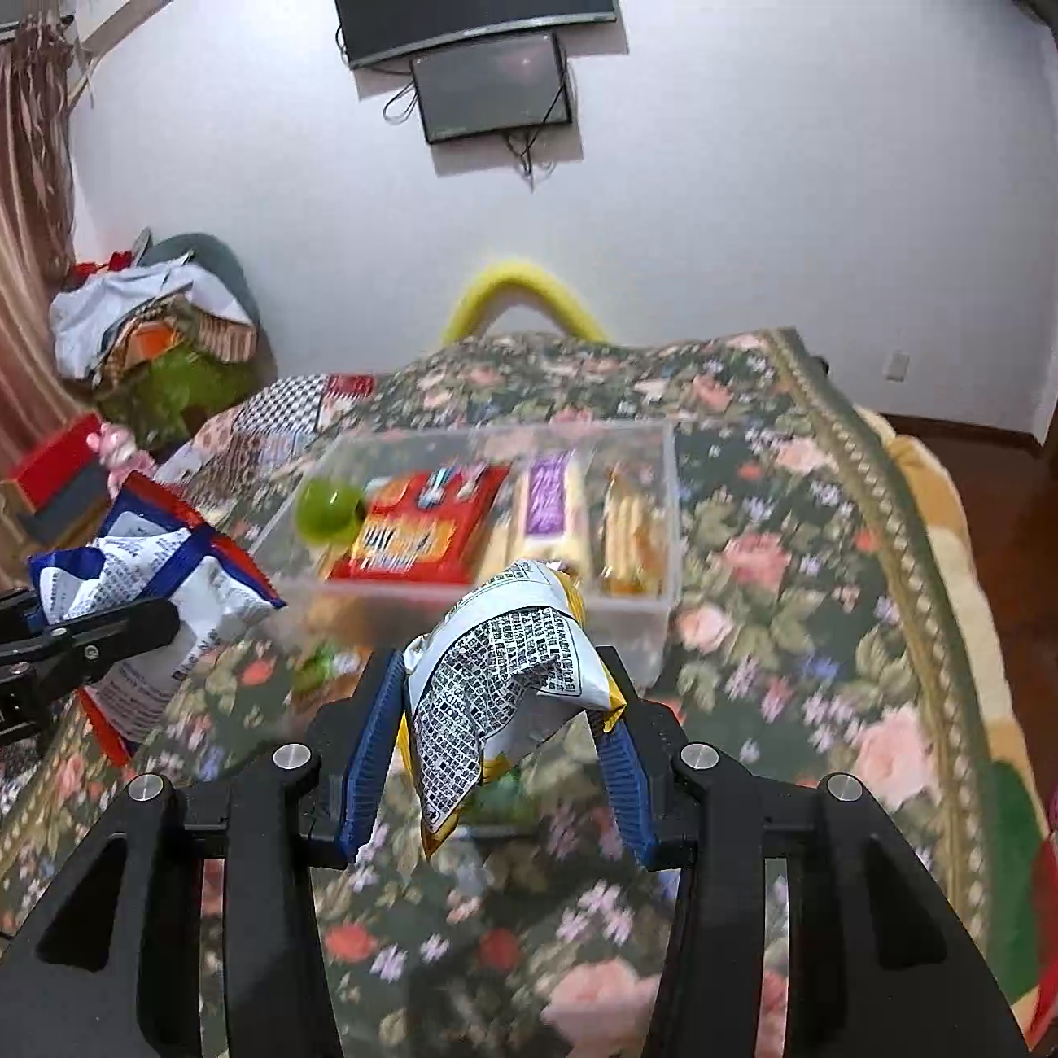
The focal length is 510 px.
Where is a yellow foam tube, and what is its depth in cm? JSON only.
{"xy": [511, 273], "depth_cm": 131.0}
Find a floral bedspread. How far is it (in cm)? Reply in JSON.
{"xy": [814, 652], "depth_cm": 23.5}
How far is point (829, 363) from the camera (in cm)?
125.7
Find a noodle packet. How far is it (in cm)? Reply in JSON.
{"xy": [506, 666], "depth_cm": 10.1}
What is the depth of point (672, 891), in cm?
16.4
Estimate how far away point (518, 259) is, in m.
1.291
